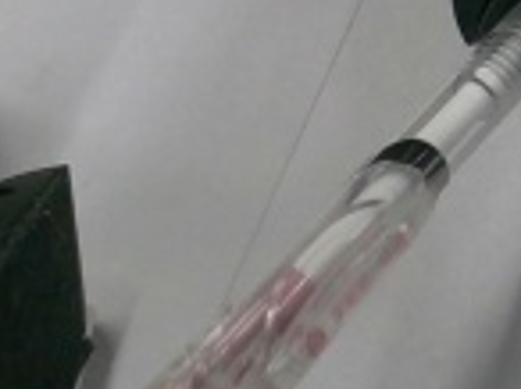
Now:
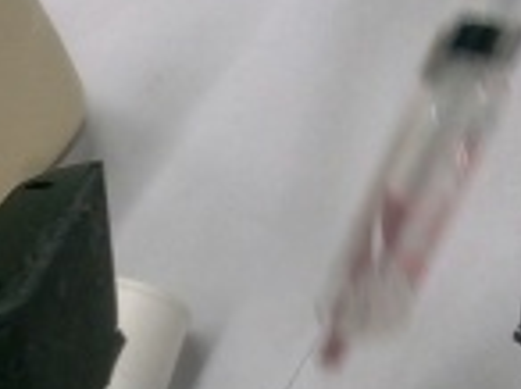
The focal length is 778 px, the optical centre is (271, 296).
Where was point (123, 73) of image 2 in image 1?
[11, 69]
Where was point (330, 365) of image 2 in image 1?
hidden
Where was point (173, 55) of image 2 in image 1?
[58, 44]
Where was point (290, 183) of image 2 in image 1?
[182, 164]
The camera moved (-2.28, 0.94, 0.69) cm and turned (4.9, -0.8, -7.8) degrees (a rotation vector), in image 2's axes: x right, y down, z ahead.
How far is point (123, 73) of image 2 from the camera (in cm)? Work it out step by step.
Match in image 1: (11, 69)
Lens distortion: small
With the camera's turn undone = (11, 69) rotated by (-4.9, 0.8, 7.8) degrees = (57, 109)
Shift in x = 57 − 123 = -66 px
Pixels from centre = 57 − 271 = -214 px
Depth = (focal length × move right − pixels from centre × move ahead) / shift = (778 × (-2.28) − (-214) × 0.69) / (-66) = (-1773.84 − (-147.66)) / (-66) = -1626.18 / (-66) = 24.6 cm
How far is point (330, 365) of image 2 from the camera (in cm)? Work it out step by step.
Match in image 1: hidden, so can't triangulate
Depth by eye ≈ 18.0 cm
